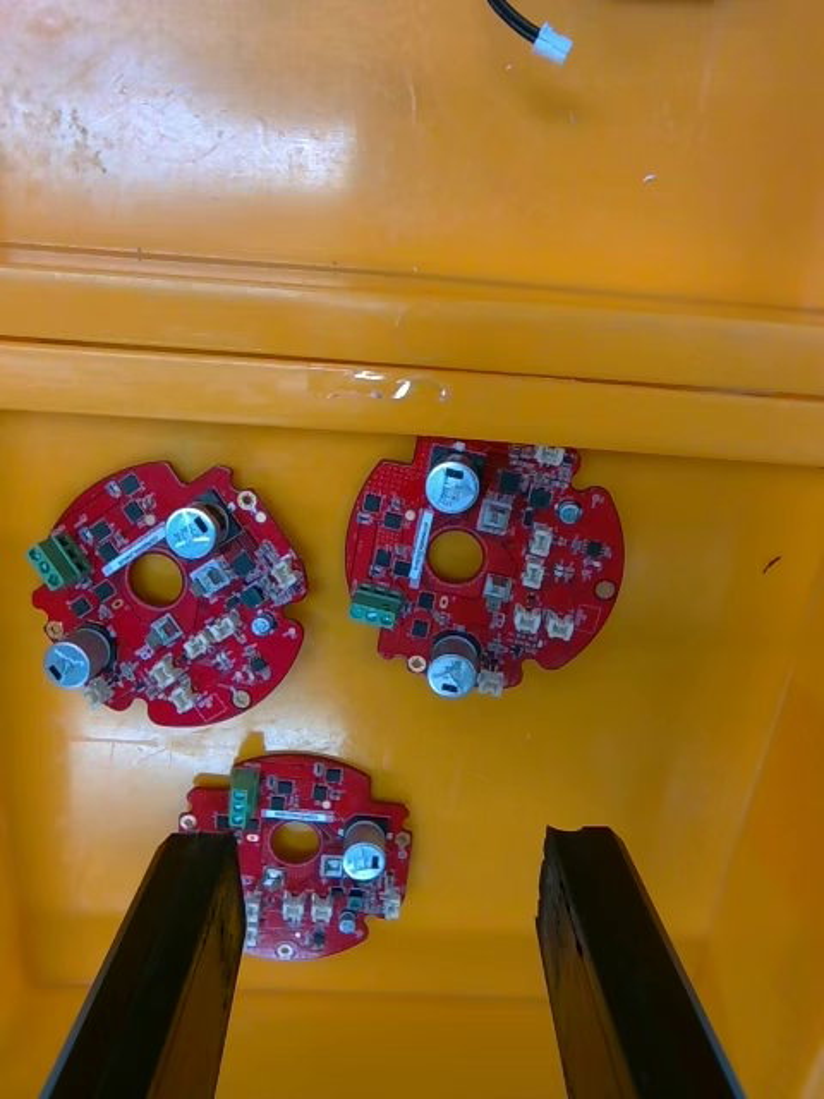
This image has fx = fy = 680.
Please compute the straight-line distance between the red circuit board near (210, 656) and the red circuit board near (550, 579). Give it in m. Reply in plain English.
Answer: 0.117 m
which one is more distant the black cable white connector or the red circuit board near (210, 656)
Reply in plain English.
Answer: I'd go with the red circuit board.
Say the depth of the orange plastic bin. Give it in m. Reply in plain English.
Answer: Looks like 0.199 m.
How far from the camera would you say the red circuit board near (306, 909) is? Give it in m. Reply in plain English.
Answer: I'd estimate 0.267 m.
